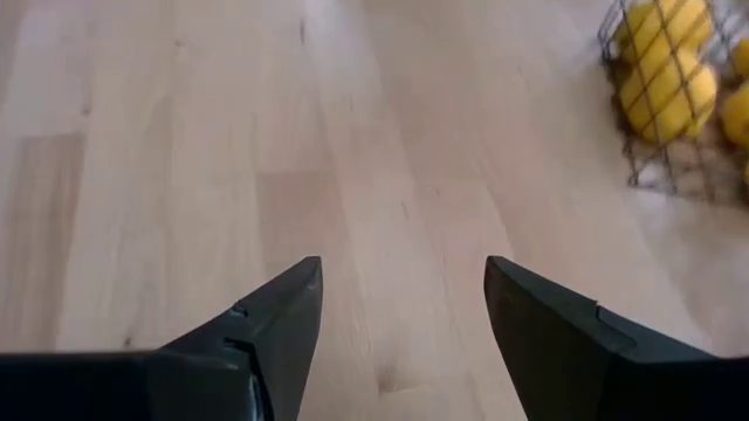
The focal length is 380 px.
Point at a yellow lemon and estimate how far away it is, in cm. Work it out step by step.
Position in the image: (734, 112)
Edges: (734, 92), (734, 143)
Apparent span = 143 - 92 = 51 px
Physical span ≈ 4.0 cm
Distance from the camera = focal length · physical span / apparent span = 380 · 4.0 / 51 = 29.8 cm
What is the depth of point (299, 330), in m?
0.078
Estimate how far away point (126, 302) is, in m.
0.184
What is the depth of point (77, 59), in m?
0.249
